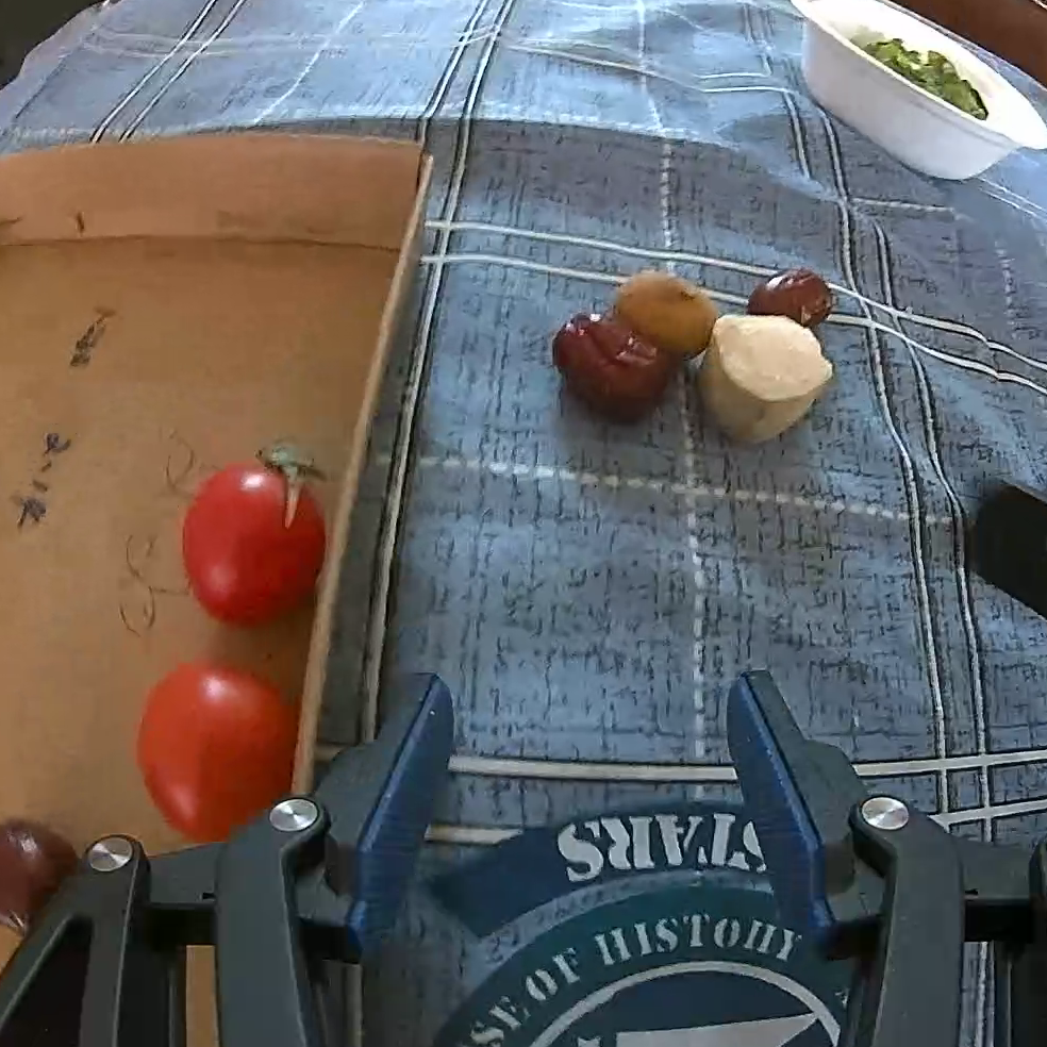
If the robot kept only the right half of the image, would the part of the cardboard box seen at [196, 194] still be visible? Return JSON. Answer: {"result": "no"}
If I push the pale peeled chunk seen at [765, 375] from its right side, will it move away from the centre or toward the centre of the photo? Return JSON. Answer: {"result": "toward the centre"}
